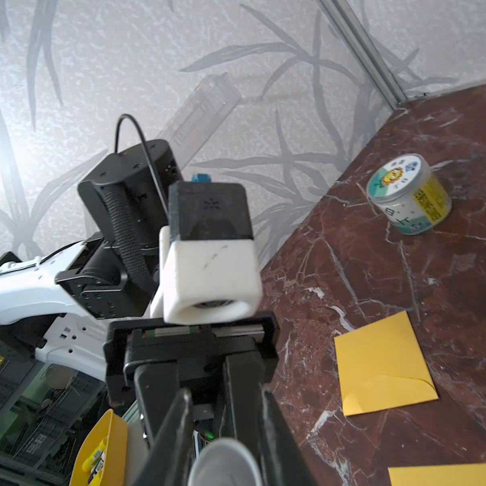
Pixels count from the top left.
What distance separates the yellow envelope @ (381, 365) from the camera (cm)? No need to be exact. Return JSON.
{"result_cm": 35}
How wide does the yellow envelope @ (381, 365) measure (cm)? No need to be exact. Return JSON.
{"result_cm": 11}
